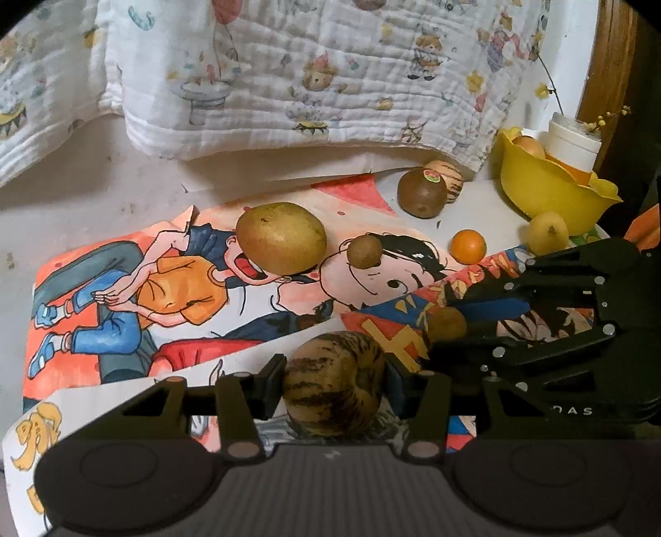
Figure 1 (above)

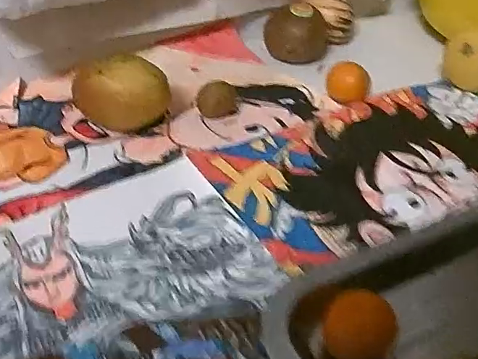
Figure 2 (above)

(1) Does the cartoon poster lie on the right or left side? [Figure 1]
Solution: left
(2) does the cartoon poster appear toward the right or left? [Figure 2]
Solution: right
